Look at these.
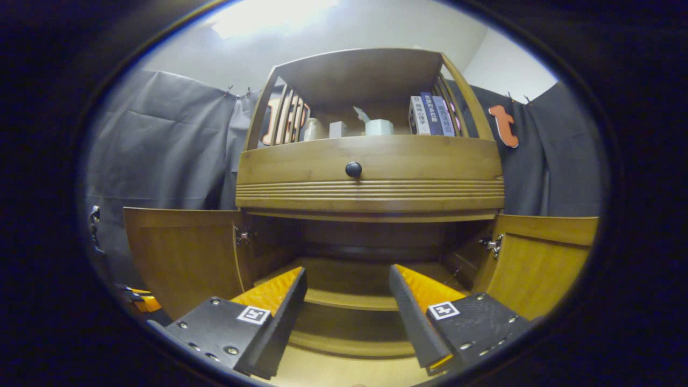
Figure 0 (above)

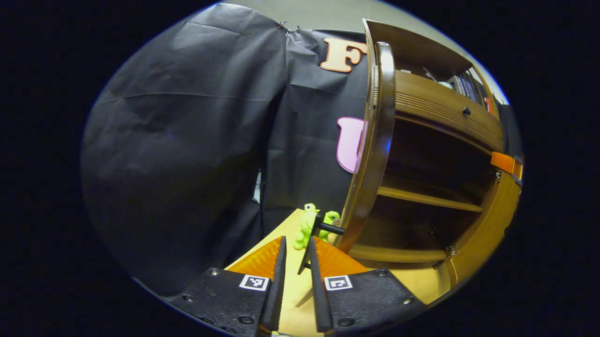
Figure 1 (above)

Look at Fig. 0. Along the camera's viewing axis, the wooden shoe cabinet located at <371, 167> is 284 mm out.
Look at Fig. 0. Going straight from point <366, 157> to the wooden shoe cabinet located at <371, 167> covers 22 mm.
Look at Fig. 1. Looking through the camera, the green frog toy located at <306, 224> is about 540 mm away.
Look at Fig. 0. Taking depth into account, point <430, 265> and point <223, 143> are 1118 mm apart.
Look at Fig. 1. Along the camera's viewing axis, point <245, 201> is 728 mm out.
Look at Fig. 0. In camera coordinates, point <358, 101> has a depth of 718 mm.
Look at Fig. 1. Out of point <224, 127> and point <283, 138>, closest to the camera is point <224, 127>.
